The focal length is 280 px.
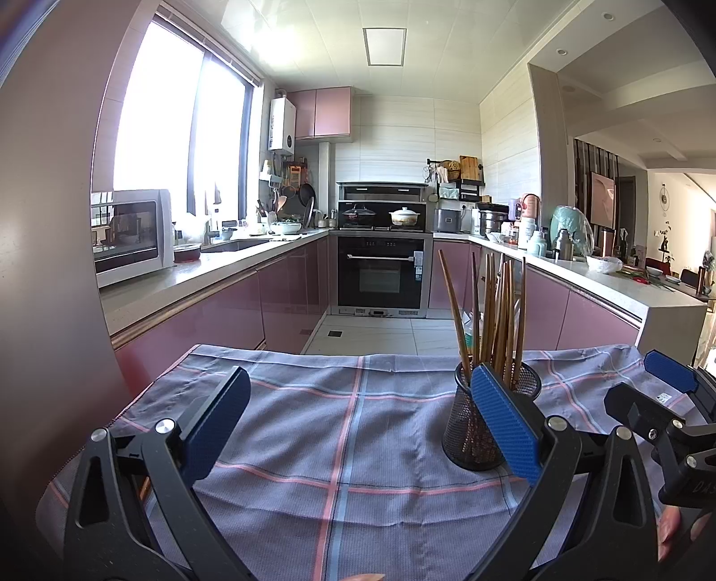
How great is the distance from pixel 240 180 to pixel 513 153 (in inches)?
93.52

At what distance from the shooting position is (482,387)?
100mm

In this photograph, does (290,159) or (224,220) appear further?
(290,159)

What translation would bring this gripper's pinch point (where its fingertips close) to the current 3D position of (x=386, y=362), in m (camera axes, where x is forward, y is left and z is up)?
(0.295, -0.042, -0.082)

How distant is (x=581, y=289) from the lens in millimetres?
787

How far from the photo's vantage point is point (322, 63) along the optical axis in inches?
70.43

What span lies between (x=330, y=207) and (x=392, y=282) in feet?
3.568

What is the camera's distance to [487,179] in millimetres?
2528

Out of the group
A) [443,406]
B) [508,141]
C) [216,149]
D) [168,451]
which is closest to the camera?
[168,451]

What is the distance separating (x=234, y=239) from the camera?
5.418ft

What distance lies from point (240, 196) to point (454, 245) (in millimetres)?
1953

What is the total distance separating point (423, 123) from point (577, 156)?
2.210 m

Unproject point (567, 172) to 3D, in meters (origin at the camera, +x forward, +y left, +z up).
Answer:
(1.435, -1.496, 0.839)

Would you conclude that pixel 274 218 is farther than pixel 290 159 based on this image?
No

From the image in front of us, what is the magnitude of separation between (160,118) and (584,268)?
2.264 m

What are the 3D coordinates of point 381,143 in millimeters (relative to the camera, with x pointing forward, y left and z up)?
(2686, -226, 1578)

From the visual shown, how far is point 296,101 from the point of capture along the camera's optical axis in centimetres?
237.6

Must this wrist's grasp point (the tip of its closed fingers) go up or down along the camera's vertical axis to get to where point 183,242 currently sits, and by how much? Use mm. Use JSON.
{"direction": "up", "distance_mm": 280}

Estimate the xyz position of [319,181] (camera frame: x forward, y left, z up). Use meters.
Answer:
(2.798, 0.447, 1.163)

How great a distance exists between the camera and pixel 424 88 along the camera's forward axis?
7.369ft

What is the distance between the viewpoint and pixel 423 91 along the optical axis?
233.6 cm

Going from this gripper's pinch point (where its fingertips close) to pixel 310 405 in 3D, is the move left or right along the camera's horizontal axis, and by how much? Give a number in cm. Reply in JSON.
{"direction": "left", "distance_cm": 6.4}

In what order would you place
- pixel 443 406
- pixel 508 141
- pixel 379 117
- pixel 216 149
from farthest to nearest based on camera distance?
1. pixel 379 117
2. pixel 508 141
3. pixel 216 149
4. pixel 443 406

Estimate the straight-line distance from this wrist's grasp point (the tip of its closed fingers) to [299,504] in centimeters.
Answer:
17.4

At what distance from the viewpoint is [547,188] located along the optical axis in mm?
1490

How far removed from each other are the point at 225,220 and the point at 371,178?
61.90 inches

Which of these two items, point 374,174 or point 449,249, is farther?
point 374,174
